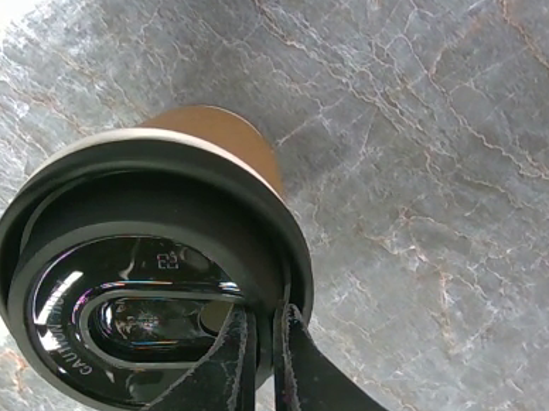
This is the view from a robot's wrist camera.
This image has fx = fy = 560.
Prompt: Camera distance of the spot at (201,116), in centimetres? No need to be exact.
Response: 21 centimetres

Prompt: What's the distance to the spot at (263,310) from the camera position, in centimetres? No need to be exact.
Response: 14 centimetres

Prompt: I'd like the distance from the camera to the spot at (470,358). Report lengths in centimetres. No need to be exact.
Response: 28 centimetres

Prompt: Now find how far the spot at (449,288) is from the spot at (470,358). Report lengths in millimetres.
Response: 44 millimetres

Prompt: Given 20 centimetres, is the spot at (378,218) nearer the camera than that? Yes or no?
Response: No

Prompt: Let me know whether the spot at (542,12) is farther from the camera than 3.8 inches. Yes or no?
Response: Yes

